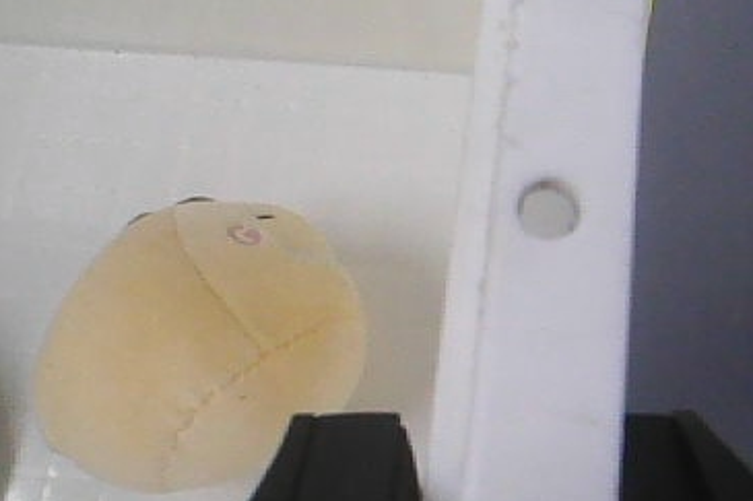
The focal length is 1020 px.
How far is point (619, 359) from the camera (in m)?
0.09
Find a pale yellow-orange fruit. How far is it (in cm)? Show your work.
Location: (201, 341)
Edges: (58, 450), (326, 247)
Apparent span = sqrt((326 - 58)^2 + (450 - 247)^2) = 336 px
Real span: about 8.9 cm
Distance = focal length * real span / apparent span = 1020 * 8.9 / 336 = 27.0 cm
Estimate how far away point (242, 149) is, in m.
0.34
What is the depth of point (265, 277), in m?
0.28
